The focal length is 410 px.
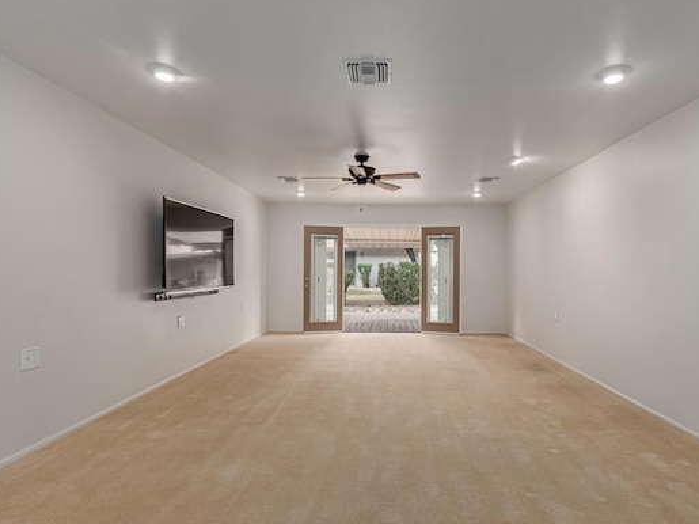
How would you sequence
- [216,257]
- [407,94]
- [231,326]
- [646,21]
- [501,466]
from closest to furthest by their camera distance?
[646,21], [501,466], [407,94], [216,257], [231,326]

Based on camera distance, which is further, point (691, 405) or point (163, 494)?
point (691, 405)

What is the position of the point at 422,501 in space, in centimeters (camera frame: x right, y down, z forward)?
(40, 128, 214)

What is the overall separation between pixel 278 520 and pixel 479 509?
1.02m

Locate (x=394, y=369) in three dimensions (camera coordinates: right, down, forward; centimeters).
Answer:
(57, 134, 502)

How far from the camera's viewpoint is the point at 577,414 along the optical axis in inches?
131

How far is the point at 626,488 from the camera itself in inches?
86.1

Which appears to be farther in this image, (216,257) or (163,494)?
(216,257)

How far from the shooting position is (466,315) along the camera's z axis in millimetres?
7834

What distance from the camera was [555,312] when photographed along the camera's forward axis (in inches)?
214

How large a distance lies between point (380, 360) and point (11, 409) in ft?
12.5

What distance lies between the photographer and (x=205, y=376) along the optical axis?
15.8 ft

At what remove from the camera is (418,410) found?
354cm

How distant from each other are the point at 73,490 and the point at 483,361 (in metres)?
4.49

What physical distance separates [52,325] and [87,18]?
2.04 metres

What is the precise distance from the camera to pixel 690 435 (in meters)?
2.85

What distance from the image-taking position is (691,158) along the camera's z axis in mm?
2940

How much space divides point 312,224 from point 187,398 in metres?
4.70

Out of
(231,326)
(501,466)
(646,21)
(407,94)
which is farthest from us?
(231,326)

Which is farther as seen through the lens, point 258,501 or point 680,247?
point 680,247

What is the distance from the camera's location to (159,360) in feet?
14.5

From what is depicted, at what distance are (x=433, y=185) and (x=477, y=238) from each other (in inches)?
87.9

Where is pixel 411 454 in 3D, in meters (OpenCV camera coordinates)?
(0.43, 1.29, 2.71)
